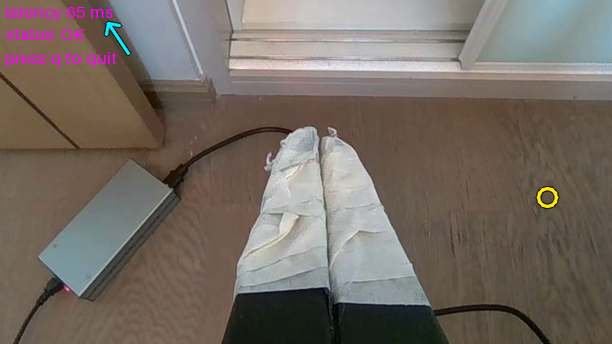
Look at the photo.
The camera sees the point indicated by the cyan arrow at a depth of 0.62 m.
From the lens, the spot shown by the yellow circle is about 0.78 m away.
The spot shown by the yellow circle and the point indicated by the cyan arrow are 0.77 m apart.
